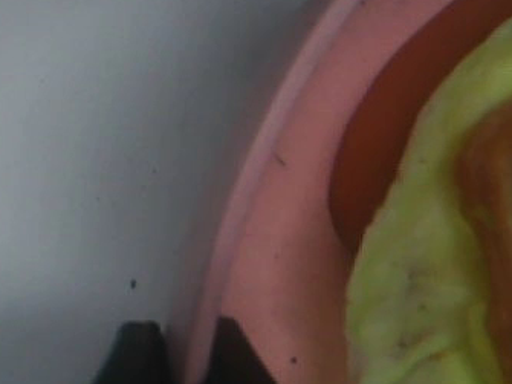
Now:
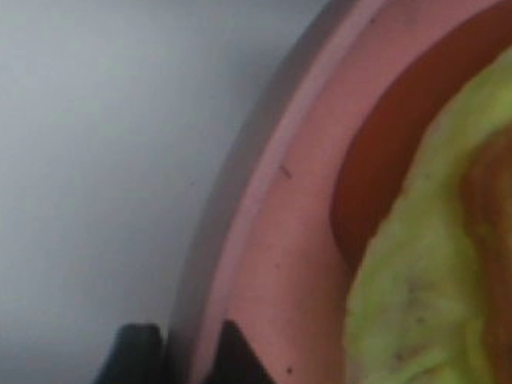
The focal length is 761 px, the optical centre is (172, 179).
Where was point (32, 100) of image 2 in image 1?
out of view
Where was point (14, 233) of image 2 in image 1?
out of view
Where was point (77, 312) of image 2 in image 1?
out of view
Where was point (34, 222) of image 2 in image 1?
out of view
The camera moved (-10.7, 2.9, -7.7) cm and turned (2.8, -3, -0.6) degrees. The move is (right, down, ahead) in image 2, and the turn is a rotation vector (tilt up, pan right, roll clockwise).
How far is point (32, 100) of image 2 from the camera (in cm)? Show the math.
Match in image 1: out of view, so can't triangulate
Depth by eye ≈ 22.5 cm
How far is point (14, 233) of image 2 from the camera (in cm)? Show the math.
Match in image 1: out of view, so can't triangulate
Depth by eye ≈ 22.7 cm
